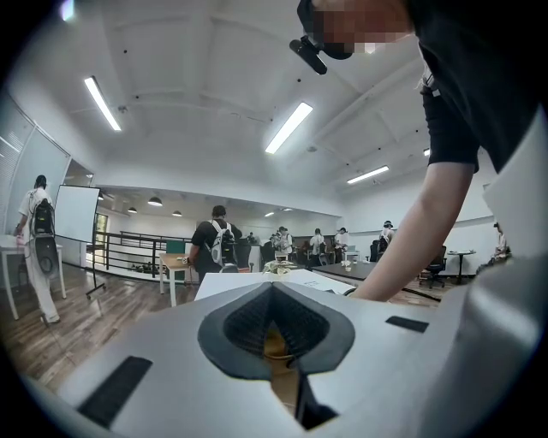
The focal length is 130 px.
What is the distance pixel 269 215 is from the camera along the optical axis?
7.918m

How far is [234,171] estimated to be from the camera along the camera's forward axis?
133.87 inches

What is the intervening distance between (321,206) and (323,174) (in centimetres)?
121.6

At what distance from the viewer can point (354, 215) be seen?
15.734 feet

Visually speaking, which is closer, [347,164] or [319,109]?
[319,109]

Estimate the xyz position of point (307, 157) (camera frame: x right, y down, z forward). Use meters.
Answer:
(1.065, -1.856, 3.599)

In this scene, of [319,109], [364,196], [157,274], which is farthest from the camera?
[364,196]

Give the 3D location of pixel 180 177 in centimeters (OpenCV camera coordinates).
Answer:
(-229.0, -104.3, 273.5)

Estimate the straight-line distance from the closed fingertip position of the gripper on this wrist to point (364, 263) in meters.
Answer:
2.500

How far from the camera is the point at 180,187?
271.3 centimetres

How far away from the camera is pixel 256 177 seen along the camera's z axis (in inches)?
144.70

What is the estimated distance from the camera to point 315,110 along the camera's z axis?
2.116m

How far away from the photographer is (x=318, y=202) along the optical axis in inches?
184.62

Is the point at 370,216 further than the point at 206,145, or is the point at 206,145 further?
the point at 370,216

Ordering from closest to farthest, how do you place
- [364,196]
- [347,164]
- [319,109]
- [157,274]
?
1. [319,109]
2. [157,274]
3. [347,164]
4. [364,196]

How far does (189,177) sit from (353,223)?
19.403ft

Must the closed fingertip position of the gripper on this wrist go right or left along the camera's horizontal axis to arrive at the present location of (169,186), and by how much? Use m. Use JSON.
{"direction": "left", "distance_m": 2.498}

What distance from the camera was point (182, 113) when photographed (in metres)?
2.098

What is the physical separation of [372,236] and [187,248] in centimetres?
588.5

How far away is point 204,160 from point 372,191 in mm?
5764

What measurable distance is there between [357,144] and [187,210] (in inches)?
316.48

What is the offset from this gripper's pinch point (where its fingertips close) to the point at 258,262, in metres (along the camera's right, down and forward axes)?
(-0.387, 1.093, 3.217)

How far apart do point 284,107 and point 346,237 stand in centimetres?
485.9

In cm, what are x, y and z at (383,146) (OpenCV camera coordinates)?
(296.4, -195.0, 255.4)

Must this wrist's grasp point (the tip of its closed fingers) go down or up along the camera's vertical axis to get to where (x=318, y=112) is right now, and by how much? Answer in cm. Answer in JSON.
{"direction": "up", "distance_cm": 228.0}

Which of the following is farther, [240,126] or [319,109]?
[240,126]

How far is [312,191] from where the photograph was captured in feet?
15.130
